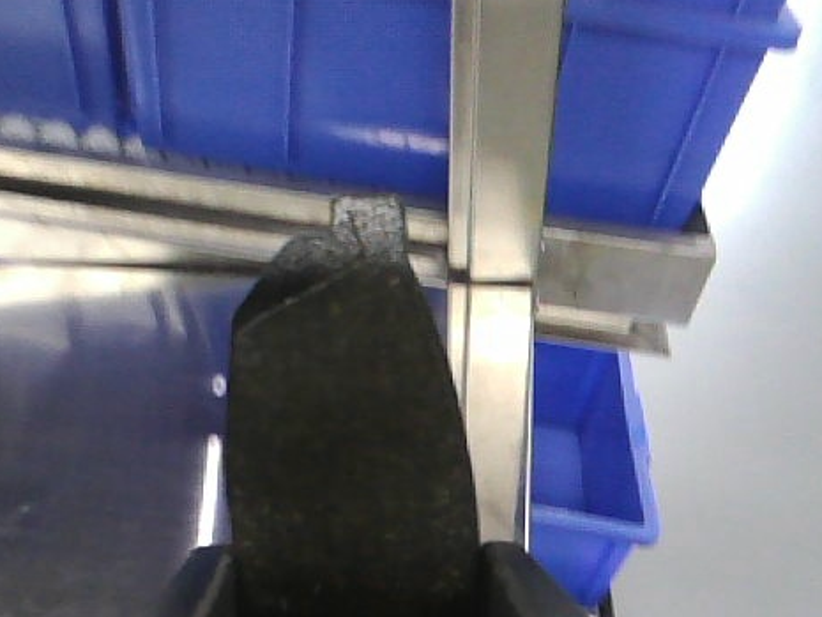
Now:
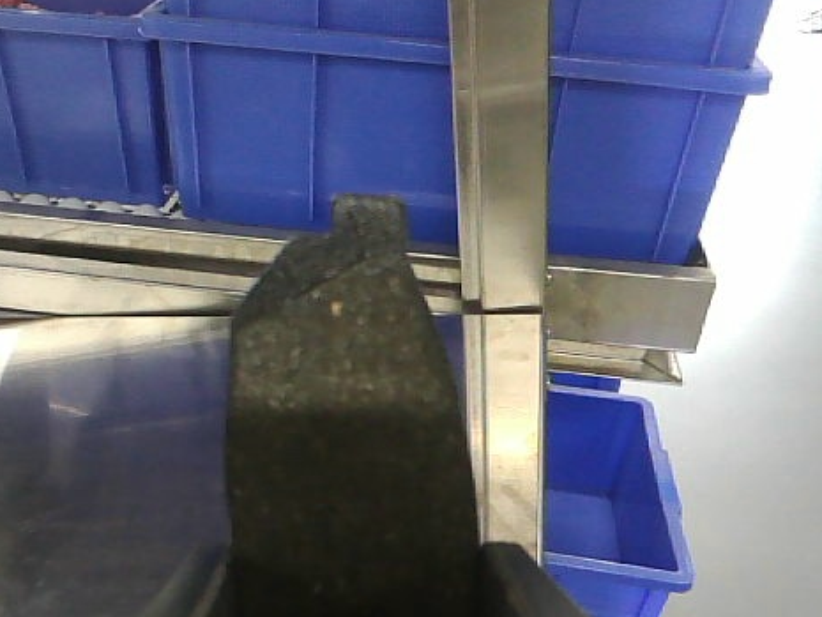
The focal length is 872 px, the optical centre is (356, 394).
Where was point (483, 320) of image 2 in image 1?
[470, 291]
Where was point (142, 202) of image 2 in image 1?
[96, 123]
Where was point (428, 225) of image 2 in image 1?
[415, 173]
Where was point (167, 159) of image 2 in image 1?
[123, 75]
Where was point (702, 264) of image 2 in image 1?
[703, 229]
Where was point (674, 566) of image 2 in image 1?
[640, 519]
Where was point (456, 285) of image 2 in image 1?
[443, 247]
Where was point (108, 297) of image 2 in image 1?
[60, 244]
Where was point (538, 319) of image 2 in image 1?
[529, 294]
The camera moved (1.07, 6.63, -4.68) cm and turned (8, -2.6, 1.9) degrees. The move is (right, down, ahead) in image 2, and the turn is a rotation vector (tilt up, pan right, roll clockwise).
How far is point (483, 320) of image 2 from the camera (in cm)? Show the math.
In image 1: (470, 291)
Lens distortion: small
Without the rotation = (470, 291) rotated by (-8, 2.6, -1.9) degrees = (508, 409)
Disparity in y = 409 − 320 = 89 px
Pixels from centre = 409 − 394 = 15 px
Depth = (focal length × move down − pixels from centre × move ahead) ÷ disparity = (872 × 6.63 − 15 × (-4.68)) ÷ 89 = (5781.36 − (-70.2)) ÷ 89 = 5851.56 ÷ 89 = 65.7 cm
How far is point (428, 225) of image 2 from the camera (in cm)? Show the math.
In image 1: (415, 173)
Lens distortion: small
Without the rotation = (415, 173) rotated by (-8, 2.6, -1.9) degrees = (448, 296)
Disparity in y = 296 − 225 = 71 px
Pixels from centre = 296 − 394 = -98 px
Depth = (focal length × move down − pixels from centre × move ahead) ÷ disparity = (872 × 6.63 − (-98) × (-4.68)) ÷ 71 = (5781.36 − 458.64) ÷ 71 = 5322.72 ÷ 71 = 75.0 cm
